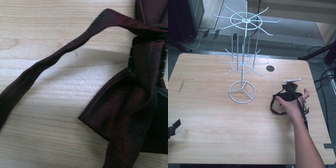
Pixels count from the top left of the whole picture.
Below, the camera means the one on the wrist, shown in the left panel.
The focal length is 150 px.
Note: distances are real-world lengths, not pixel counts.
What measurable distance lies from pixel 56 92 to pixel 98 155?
2.03 inches

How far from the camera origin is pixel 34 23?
11.5 cm

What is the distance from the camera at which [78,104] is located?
0.357 feet

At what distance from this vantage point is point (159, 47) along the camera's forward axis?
0.275 feet

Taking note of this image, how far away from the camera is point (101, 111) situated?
0.09 meters

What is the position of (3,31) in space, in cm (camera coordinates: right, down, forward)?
(-6.3, -4.2, 11.1)

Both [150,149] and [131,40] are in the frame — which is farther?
[131,40]

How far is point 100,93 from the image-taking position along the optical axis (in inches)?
3.78

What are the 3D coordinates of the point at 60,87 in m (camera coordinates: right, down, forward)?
(-0.017, 0.003, 0.109)

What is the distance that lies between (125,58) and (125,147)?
0.06 meters

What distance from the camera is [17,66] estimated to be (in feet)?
0.35

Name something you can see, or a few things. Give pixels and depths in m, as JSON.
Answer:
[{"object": "thin neck strap", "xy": [135, 105], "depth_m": 0.087}]

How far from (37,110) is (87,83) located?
4.1cm

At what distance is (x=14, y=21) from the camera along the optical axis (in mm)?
113

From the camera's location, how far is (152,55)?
85 mm

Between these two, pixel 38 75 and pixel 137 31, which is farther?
pixel 38 75

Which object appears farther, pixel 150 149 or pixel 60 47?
pixel 60 47
